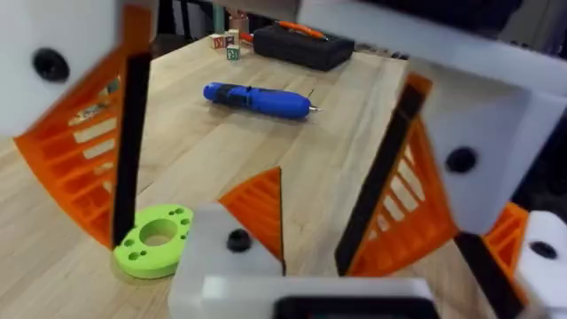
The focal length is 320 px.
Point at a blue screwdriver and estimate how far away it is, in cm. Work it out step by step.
Location: (257, 100)
Endpoints: (257, 113), (261, 88)
Apparent size = √((261 - 257)² + (113 - 88)²) = 25 px
True size ≈ 4.5 cm
Depth = focal length · true size / apparent size = 320 · 4.5 / 25 = 57.6 cm
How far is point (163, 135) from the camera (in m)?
0.532
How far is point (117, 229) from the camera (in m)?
0.160
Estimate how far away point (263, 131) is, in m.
0.553
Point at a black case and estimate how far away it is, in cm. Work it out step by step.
Location: (301, 44)
Endpoints: (253, 39), (348, 57)
Apparent size = √((348 - 253)² + (57 - 39)²) = 97 px
True size ≈ 25.9 cm
Depth = focal length · true size / apparent size = 320 · 25.9 / 97 = 85.4 cm
